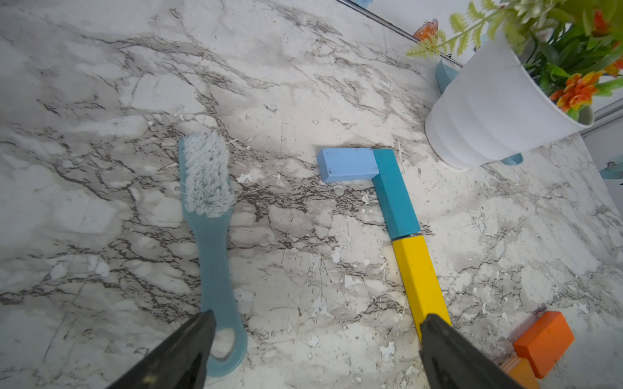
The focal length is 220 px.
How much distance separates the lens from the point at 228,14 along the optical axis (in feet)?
0.802

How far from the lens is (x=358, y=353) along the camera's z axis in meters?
0.175

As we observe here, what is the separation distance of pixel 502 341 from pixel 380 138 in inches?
9.69

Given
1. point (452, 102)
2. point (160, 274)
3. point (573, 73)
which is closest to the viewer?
point (160, 274)

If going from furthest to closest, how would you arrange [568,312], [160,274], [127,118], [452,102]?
[568,312] → [452,102] → [127,118] → [160,274]

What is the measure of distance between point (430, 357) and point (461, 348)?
0.071 feet

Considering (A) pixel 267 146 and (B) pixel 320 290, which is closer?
(B) pixel 320 290

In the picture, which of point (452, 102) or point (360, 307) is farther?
point (452, 102)

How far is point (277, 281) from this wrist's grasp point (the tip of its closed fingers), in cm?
8.2

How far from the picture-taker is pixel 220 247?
0.519ft

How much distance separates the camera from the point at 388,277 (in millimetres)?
208

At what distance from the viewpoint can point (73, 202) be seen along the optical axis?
0.142 metres

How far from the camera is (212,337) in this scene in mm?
96

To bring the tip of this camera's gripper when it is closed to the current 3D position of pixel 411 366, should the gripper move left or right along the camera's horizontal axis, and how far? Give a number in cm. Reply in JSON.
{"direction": "right", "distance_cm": 8.3}

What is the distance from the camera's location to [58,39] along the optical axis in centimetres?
17.1

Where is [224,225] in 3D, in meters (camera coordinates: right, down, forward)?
(-0.066, 0.019, 0.162)

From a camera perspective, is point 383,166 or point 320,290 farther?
point 383,166

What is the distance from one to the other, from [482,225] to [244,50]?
0.350 metres

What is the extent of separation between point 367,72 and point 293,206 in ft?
0.720

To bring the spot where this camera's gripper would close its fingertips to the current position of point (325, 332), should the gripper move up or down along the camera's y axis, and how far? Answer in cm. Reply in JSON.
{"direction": "down", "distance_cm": 4.8}

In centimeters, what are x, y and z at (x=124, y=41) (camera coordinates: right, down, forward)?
(-16.6, -12.7, 19.0)

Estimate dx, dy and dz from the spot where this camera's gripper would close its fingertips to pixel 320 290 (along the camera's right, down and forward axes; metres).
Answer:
(0.005, 0.021, 0.086)

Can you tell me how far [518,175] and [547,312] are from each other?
7.79 inches

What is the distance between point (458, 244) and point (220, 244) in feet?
0.842

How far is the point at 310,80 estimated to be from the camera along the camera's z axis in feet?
0.842

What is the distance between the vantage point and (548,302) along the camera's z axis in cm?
28.0

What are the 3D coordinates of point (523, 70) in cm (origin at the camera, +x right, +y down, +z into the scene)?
(18.1, -10.4, 18.9)
